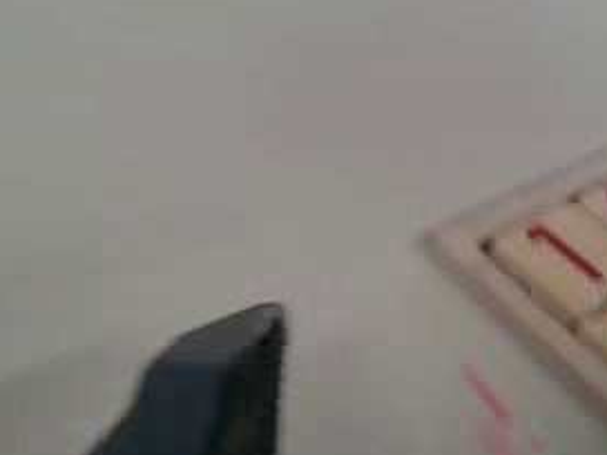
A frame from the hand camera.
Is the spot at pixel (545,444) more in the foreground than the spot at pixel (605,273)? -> yes
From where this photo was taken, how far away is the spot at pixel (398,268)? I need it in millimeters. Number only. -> 193
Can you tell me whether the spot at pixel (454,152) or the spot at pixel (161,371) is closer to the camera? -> spot at pixel (161,371)
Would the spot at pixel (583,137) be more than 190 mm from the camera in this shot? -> yes
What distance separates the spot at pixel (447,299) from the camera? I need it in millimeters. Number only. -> 190
